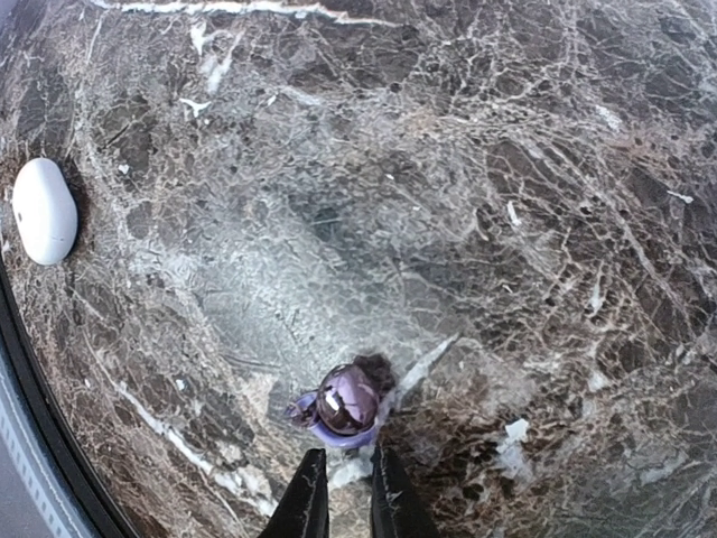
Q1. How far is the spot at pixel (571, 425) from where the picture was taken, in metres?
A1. 0.084m

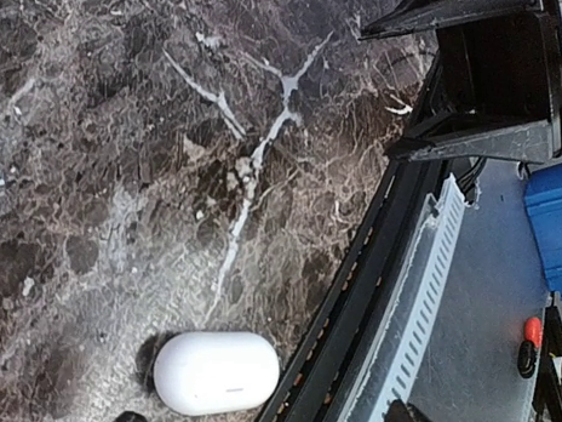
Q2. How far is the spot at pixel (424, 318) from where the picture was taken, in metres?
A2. 0.341m

